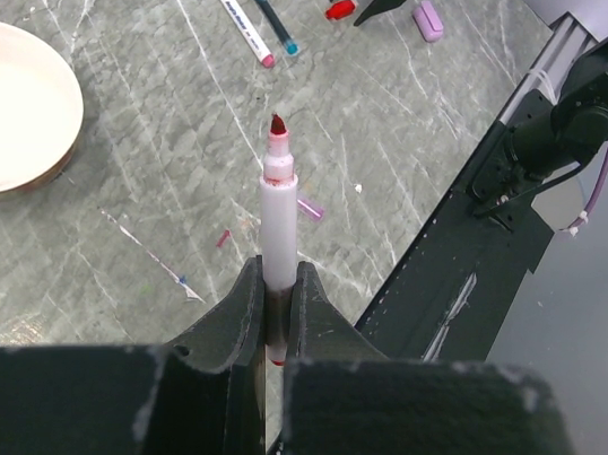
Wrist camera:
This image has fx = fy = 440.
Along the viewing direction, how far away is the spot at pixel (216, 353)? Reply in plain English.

The z-distance from the camera to the spot at pixel (216, 353) is 7.6 centimetres.

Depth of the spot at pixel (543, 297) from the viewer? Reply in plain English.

The estimated depth of the spot at pixel (543, 297) from the camera is 45.7 centimetres.

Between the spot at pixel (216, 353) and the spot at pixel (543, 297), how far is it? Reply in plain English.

The real-world distance between the spot at pixel (543, 297) and the spot at pixel (216, 353) is approximately 46.6 centimetres.

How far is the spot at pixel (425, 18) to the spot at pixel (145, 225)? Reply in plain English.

The distance from the spot at pixel (425, 18) to the spot at pixel (145, 225) is 38.5 centimetres.

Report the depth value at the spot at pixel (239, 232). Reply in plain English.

The z-distance from the camera to the spot at pixel (239, 232) is 35.8 centimetres.

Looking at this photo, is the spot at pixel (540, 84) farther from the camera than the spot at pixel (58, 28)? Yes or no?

yes

